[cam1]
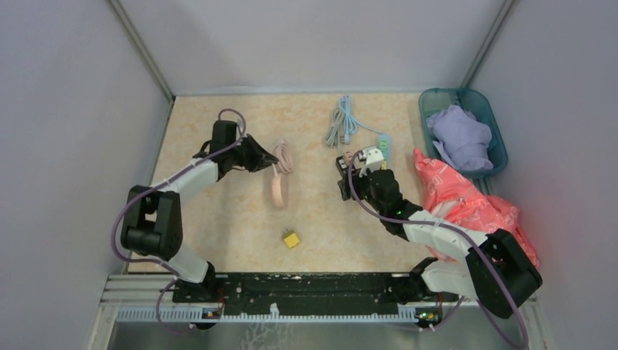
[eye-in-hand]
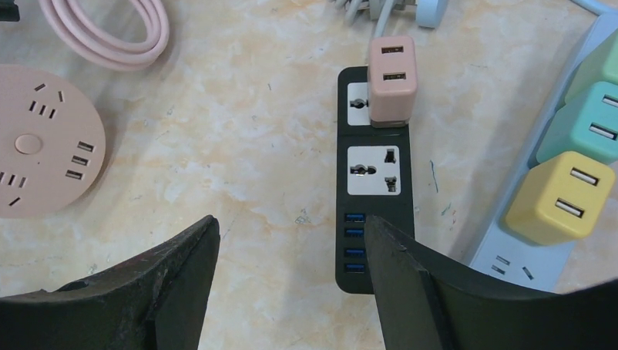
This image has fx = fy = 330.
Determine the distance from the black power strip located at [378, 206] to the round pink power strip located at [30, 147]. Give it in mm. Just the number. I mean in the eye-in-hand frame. 249
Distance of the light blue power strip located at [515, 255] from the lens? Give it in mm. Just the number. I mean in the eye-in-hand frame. 195
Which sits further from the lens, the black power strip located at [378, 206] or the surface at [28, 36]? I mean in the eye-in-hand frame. surface at [28, 36]
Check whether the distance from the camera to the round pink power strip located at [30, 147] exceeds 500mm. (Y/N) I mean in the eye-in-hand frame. N
